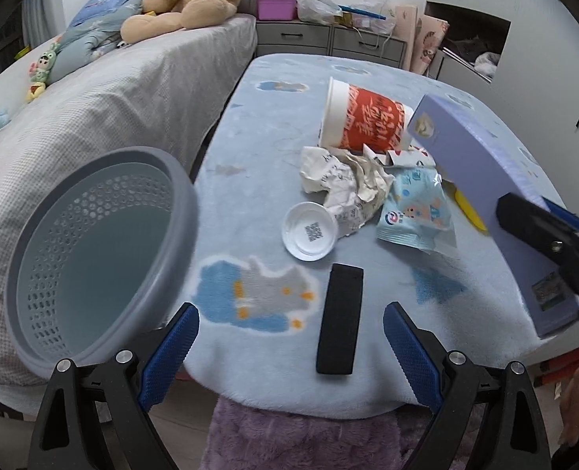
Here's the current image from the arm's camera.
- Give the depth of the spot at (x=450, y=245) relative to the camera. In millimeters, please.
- Roughly 163 mm.
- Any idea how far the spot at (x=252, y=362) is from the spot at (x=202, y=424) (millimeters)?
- Roughly 508 mm.
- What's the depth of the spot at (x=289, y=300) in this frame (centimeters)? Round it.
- Roughly 16 cm.
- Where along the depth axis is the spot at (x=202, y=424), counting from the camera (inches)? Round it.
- Roughly 17 in.
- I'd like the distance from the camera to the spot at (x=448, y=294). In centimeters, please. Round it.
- Roughly 16 cm.
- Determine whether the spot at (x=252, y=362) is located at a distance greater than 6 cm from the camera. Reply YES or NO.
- YES.
